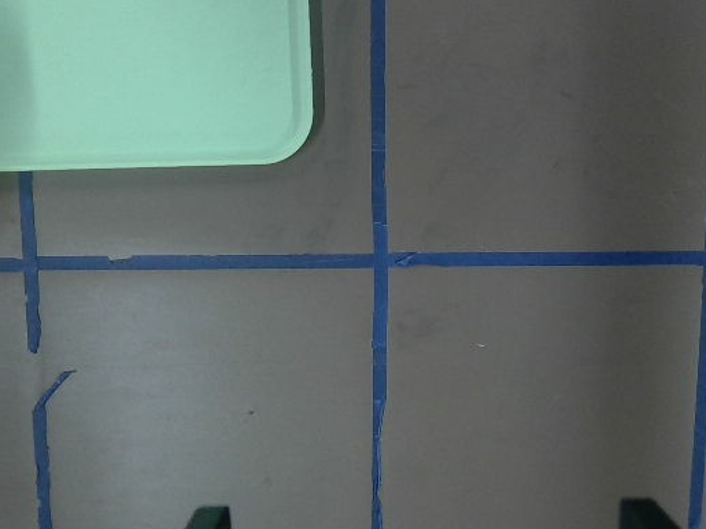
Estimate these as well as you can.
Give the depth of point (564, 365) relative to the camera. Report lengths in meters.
0.456 meters
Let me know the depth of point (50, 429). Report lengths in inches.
18.1 inches
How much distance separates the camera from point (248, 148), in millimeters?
441 millimeters
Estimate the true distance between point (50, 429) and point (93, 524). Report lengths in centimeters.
7.7 centimeters
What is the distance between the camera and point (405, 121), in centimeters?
44.2 centimeters
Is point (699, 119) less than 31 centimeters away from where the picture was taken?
no
